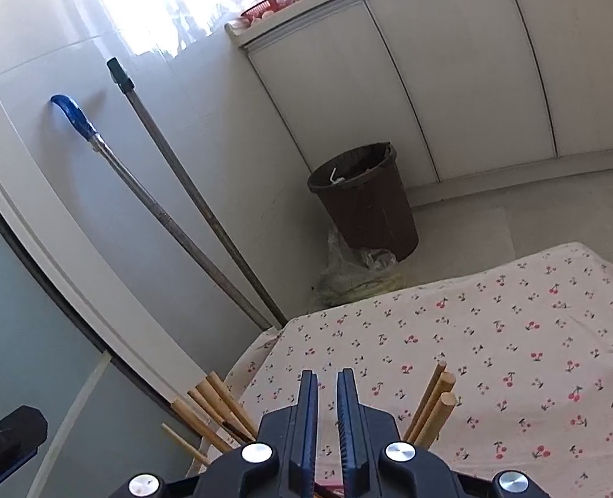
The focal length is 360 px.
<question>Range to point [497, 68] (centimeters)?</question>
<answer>82.4 cm.</answer>
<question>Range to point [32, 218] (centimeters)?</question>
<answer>33.5 cm.</answer>
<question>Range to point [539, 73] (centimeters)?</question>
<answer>78.0 cm.</answer>
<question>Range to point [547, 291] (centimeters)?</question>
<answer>37.2 cm.</answer>
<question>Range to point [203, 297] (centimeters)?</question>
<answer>69.8 cm.</answer>
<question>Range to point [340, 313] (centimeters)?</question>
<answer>54.3 cm.</answer>
